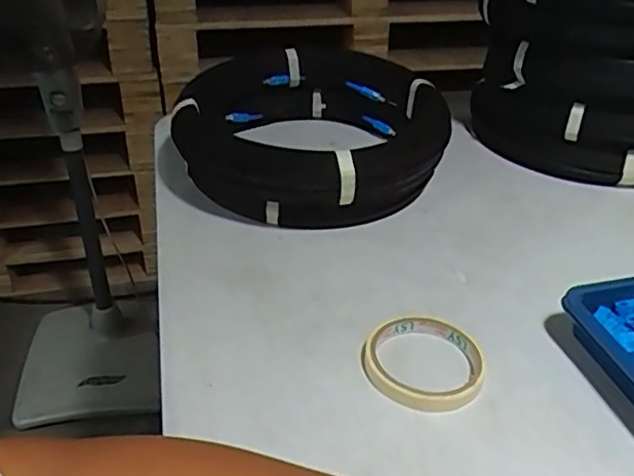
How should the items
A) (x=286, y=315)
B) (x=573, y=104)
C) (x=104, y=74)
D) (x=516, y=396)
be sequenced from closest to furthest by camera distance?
(x=516, y=396), (x=286, y=315), (x=573, y=104), (x=104, y=74)

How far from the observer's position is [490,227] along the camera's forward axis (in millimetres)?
632

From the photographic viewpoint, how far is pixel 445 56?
1.533 metres

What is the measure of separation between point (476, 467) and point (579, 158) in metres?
0.437

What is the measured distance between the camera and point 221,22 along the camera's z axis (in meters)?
1.237

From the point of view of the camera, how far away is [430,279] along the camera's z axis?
0.543m

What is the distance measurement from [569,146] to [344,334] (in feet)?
1.262

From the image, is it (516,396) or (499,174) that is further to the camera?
(499,174)

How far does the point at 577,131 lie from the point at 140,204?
114.4cm

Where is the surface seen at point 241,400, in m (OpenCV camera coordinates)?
(-0.053, 0.115, 0.439)

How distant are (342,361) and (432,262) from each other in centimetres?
14.9

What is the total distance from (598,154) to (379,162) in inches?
11.41

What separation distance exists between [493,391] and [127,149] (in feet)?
3.691

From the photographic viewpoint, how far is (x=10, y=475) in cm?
30.6

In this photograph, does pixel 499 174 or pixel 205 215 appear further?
pixel 499 174

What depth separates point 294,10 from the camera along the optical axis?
1361 mm

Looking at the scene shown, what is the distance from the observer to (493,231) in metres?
0.629

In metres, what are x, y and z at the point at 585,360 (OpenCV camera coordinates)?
(0.210, 0.096, 0.485)

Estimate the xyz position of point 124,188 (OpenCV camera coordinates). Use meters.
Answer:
(-0.470, -0.122, 1.516)

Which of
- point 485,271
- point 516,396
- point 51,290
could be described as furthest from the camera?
point 51,290

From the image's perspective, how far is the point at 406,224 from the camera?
0.628 meters

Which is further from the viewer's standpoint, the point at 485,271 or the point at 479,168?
the point at 479,168

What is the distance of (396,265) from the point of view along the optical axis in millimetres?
556
